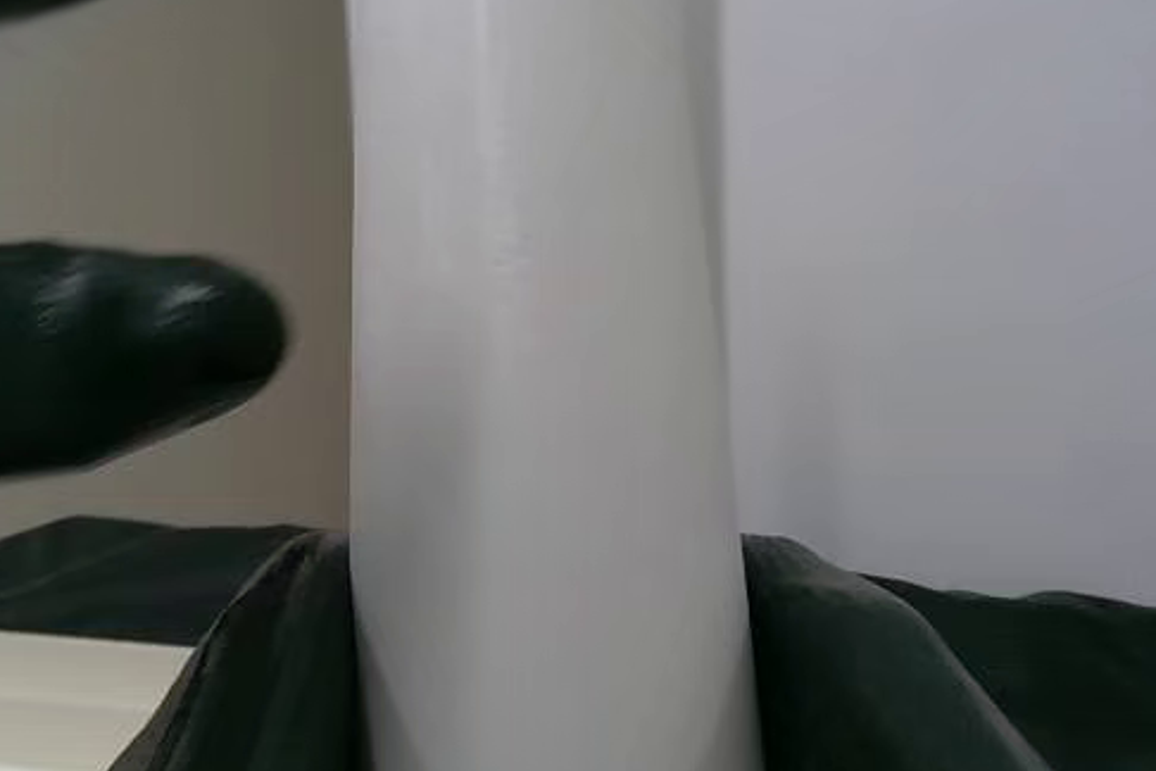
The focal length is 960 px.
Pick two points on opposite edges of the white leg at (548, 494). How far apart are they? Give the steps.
Physical span ≈ 3.1 cm
Edge pixels: (354, 495), (730, 494)
Apparent span = √((730 - 354)² + (495 - 494)²) = 376 px
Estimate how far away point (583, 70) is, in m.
0.077
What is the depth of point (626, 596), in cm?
7.0
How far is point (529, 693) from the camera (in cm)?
6.8
